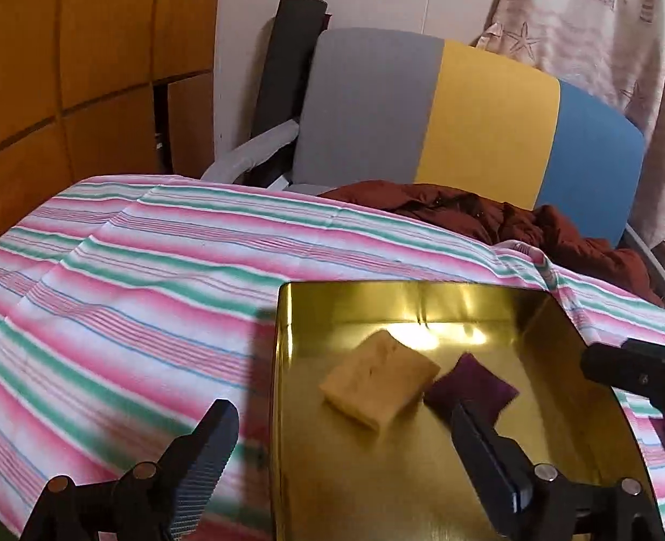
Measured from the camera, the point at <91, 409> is 20.5 cm away.
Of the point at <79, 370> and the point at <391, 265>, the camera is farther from the point at <391, 265>.
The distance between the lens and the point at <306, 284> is 27.4 cm.
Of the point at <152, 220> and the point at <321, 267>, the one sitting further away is the point at <152, 220>.
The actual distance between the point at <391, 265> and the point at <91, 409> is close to 34.7 cm.
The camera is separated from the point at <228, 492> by 17.6 cm.
